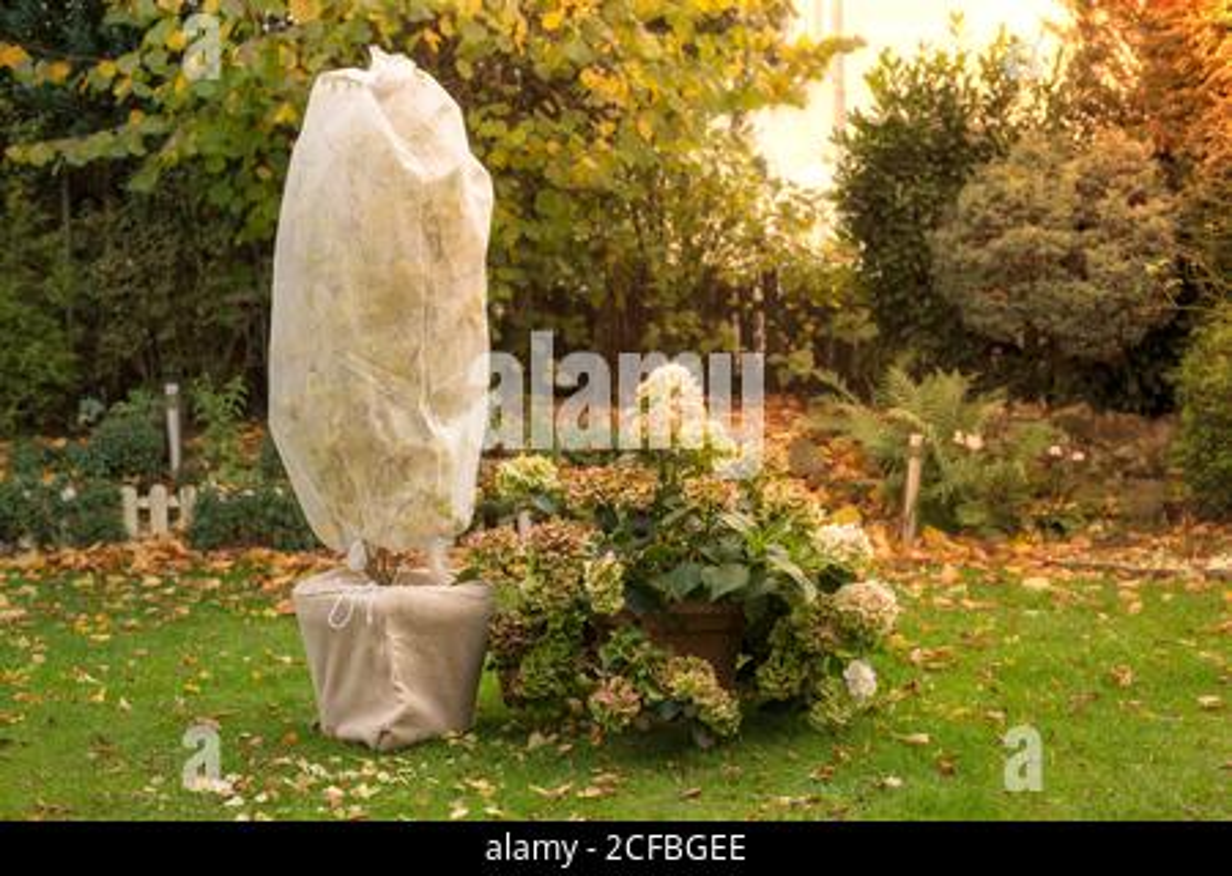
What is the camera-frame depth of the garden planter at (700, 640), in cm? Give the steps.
Edge pixels: (640, 617), (734, 678)
Actual size parallel to the image plane ≈ 36.5 cm
Size in the image = √((734 − 640)² + (678 − 617)²) = 112 px
Focal length ≈ 1940 px
Distance from the camera = focal length × actual size ÷ size in the image = 1940 × 36.5 ÷ 112 = 632.2 cm
